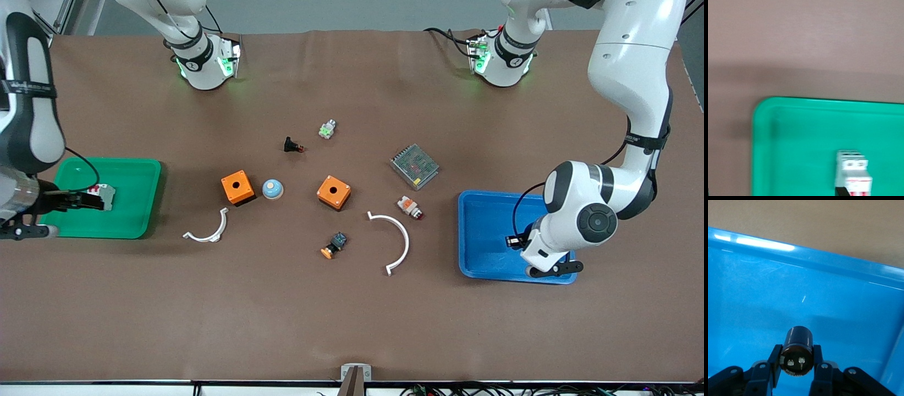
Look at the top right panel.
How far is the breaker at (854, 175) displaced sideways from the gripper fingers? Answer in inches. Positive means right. 4.5
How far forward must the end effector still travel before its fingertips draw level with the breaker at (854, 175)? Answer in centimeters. 14.9
